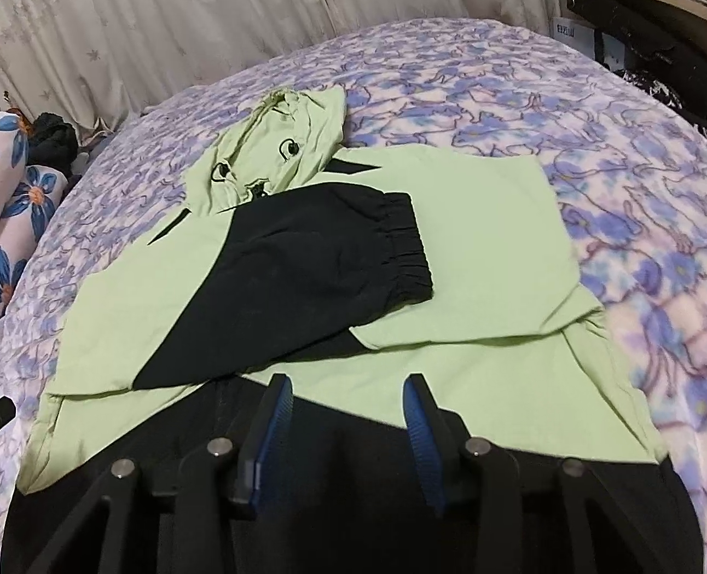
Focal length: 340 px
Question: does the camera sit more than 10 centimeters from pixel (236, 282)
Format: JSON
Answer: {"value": true}

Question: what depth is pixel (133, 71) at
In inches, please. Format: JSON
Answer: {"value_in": 37.5}

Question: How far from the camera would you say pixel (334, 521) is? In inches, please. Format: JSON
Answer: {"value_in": 5.7}

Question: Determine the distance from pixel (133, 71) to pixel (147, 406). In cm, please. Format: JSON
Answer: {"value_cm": 144.2}

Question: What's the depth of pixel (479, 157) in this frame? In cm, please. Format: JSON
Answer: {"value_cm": 33.1}

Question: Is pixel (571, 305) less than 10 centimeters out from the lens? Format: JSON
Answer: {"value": false}

